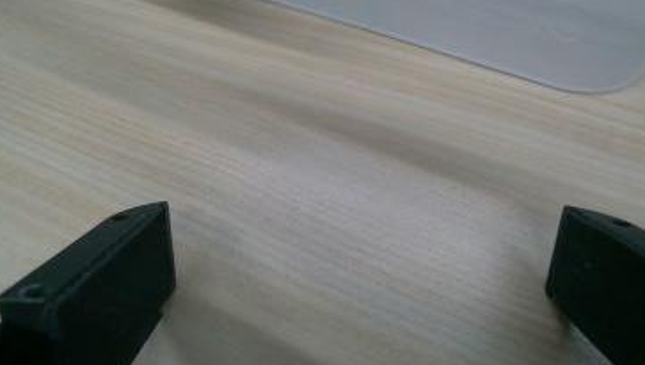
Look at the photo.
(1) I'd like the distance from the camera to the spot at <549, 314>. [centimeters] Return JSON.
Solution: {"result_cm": 9.6}
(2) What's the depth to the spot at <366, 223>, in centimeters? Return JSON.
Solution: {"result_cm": 10.7}
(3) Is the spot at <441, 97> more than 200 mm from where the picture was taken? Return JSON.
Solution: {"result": false}
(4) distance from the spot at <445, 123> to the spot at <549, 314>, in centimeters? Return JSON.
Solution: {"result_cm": 6.1}
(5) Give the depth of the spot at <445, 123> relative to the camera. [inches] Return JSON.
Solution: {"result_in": 4.8}
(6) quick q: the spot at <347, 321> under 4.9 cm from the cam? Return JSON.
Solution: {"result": false}
